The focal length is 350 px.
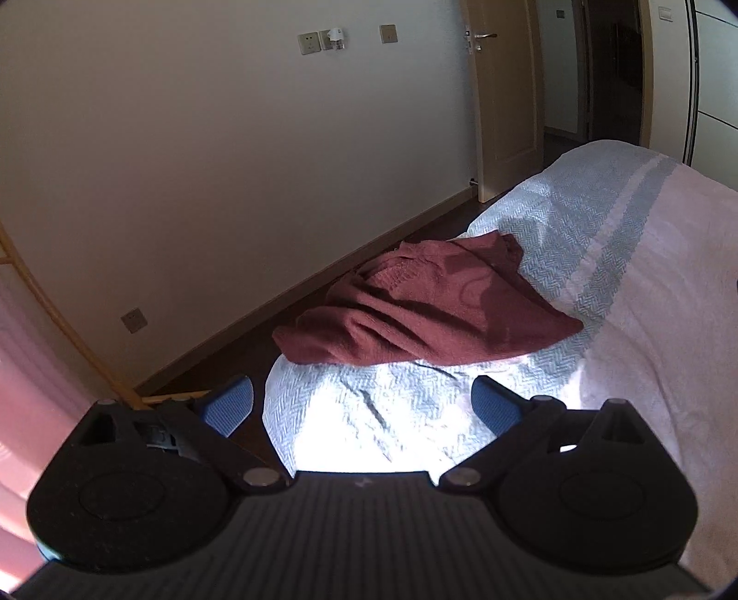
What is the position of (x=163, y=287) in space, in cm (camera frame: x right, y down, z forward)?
(-71.7, -3.2, 109.4)

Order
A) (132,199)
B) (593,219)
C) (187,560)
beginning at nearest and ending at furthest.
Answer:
1. (187,560)
2. (593,219)
3. (132,199)

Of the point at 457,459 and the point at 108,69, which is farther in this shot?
the point at 108,69

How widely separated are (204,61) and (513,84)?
1605mm

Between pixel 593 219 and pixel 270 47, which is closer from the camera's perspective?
pixel 593 219

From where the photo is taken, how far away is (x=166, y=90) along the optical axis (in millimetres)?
797

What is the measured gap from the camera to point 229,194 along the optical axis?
110.5 cm

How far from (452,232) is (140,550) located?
1781 mm

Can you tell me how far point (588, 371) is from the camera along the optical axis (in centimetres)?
38.6

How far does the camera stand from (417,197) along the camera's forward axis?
5.417 ft

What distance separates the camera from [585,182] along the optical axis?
722mm

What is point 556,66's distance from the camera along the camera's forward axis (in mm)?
2240

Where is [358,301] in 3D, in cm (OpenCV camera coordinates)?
(-0.6, 0.7, 52.0)

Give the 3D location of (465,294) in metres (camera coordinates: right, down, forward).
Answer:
(0.160, -0.002, 0.521)

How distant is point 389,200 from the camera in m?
1.551

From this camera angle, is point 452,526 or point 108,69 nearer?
point 452,526

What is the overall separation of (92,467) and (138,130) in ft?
3.705

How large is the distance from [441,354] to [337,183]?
3.517 ft

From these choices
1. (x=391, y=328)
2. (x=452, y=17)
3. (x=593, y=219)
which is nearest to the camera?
(x=391, y=328)

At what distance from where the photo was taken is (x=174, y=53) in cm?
74.4

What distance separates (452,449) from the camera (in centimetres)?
34.1

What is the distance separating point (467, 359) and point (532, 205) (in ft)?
1.538

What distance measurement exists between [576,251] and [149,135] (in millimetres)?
1191
